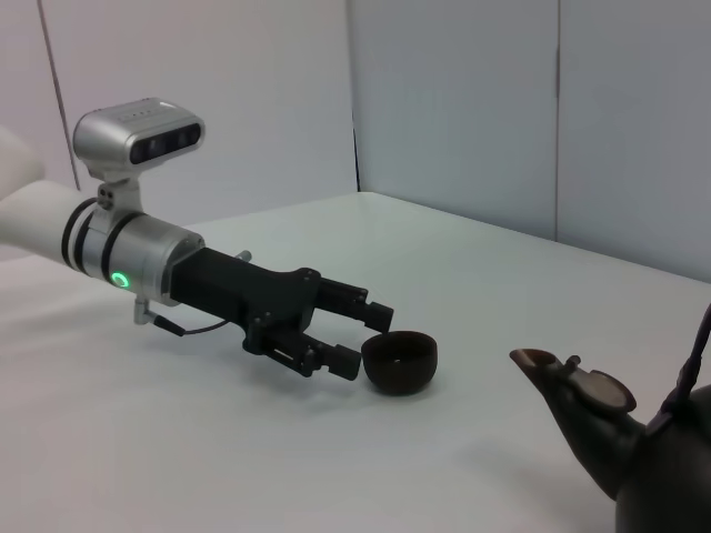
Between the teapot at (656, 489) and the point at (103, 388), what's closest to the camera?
The teapot at (656, 489).
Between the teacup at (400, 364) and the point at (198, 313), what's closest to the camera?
The teacup at (400, 364).
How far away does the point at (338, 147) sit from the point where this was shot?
102.3 centimeters.
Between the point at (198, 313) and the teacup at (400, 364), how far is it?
24.8 centimeters.
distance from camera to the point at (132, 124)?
43.6 centimeters.
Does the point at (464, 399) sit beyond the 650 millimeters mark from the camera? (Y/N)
N.
